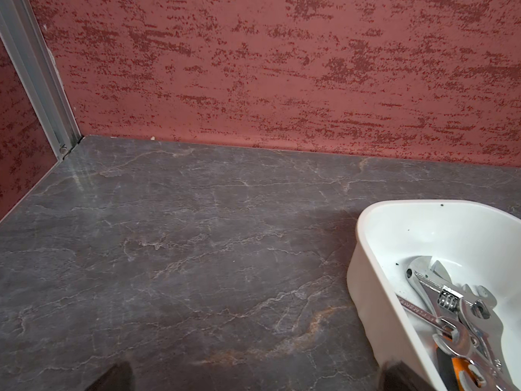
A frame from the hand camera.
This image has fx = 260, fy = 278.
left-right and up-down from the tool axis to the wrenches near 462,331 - right by 6.3 in; down by 2.8 in
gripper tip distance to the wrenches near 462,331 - 7.6 in
